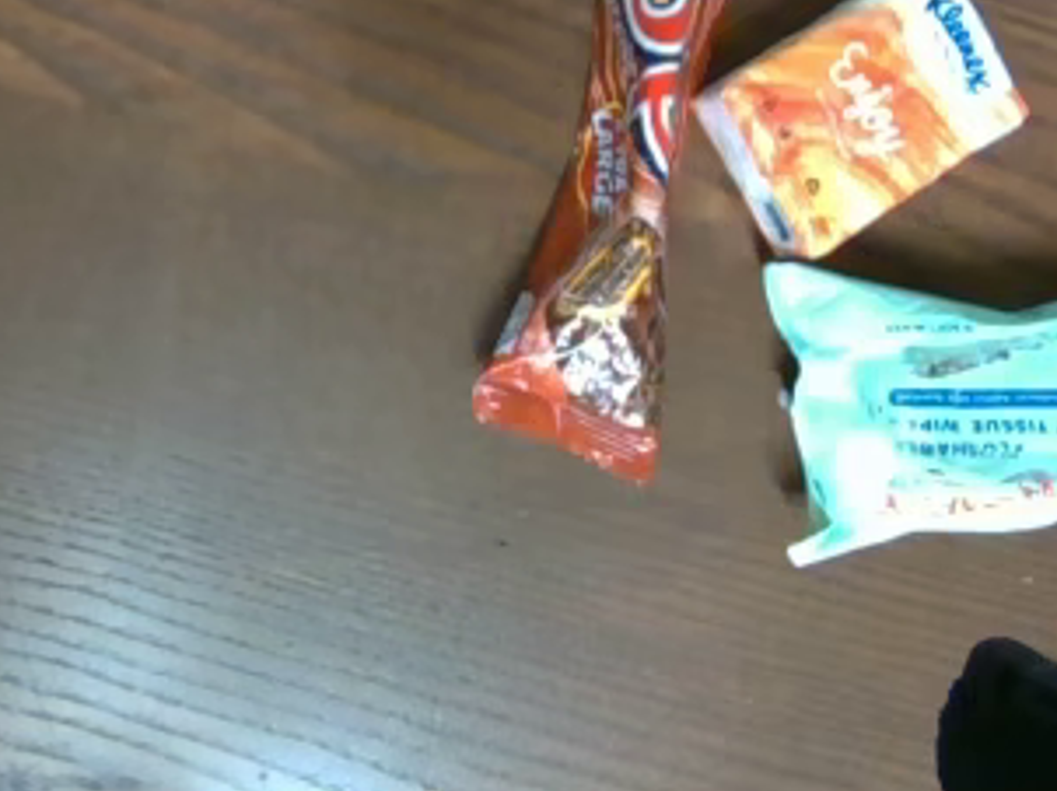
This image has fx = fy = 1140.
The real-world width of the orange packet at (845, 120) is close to 5.1 centimetres.
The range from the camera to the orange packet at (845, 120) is 29.7 centimetres.
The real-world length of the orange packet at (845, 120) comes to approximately 7.5 centimetres.
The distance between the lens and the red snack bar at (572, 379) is 30.0 centimetres.
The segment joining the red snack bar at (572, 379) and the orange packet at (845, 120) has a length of 9.9 centimetres.
